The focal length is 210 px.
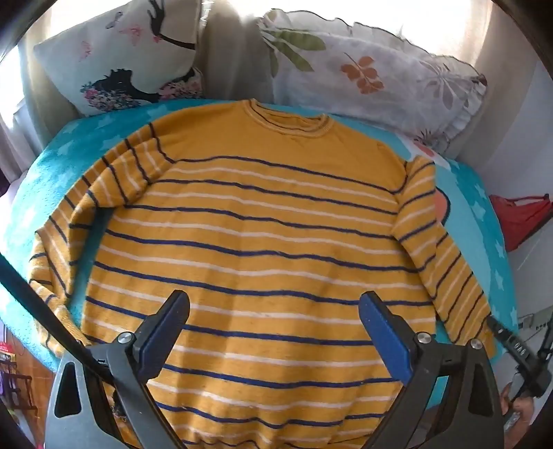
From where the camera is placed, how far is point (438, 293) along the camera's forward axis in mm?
186

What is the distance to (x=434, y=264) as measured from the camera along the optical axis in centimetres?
19.2

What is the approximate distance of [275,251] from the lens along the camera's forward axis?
0.664 feet

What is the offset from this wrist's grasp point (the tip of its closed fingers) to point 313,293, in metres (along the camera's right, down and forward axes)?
(0.036, 0.022, 0.052)

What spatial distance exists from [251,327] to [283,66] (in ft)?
1.297

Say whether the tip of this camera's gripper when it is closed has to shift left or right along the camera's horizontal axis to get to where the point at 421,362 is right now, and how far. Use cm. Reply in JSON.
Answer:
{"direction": "right", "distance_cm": 5.1}

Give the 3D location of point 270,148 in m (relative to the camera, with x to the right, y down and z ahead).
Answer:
(-0.005, -0.113, 0.277)

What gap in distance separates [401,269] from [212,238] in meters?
0.210

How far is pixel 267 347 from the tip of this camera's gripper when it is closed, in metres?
0.061

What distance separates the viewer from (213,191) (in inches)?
9.05

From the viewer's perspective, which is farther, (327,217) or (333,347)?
(327,217)

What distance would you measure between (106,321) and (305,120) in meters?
0.390

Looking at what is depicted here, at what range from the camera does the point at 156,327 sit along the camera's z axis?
0.235 ft

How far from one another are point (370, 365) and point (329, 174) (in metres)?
0.230

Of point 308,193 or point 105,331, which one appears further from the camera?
point 308,193

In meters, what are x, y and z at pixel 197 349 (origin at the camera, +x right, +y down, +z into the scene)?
(-0.063, 0.099, 0.148)

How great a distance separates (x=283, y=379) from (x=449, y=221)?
0.350 metres

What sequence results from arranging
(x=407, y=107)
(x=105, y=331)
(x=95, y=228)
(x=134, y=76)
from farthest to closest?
1. (x=407, y=107)
2. (x=134, y=76)
3. (x=95, y=228)
4. (x=105, y=331)

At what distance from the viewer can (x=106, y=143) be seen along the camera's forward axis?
0.267m

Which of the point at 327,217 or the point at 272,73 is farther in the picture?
the point at 272,73

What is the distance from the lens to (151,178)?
226mm

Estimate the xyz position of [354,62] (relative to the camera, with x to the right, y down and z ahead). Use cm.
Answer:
(13.3, -27.9, 25.0)

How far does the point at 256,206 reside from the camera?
0.229 metres

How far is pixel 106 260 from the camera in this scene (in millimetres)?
174

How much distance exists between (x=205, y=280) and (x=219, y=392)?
0.099 metres

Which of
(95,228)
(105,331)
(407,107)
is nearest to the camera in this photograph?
(105,331)

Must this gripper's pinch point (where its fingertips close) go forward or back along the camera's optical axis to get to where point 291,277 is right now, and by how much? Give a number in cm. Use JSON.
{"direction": "forward", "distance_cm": 5.7}
